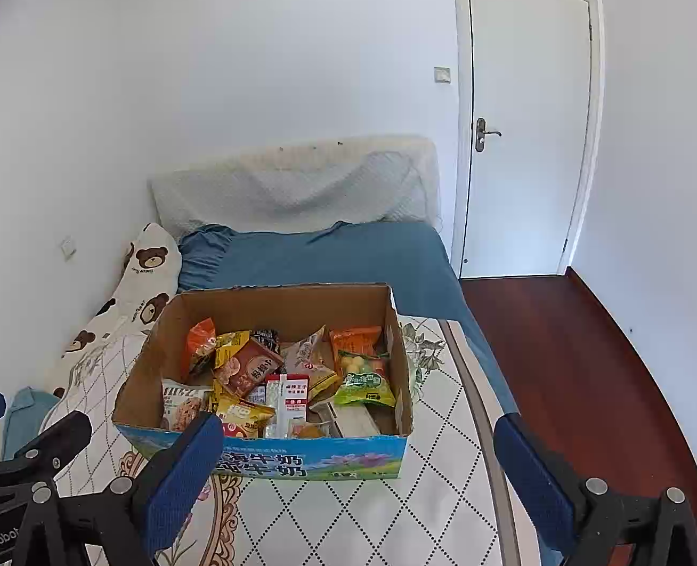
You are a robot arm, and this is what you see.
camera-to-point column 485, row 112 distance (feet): 5
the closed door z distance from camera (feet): 5
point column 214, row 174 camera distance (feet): 5
